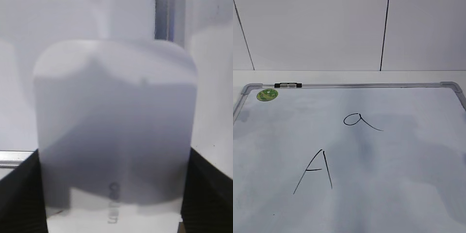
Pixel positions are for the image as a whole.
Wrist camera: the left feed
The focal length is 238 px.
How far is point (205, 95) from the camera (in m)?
0.24
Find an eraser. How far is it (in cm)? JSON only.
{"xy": [115, 126], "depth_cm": 9.4}
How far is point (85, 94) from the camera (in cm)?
9.2
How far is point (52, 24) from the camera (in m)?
0.24
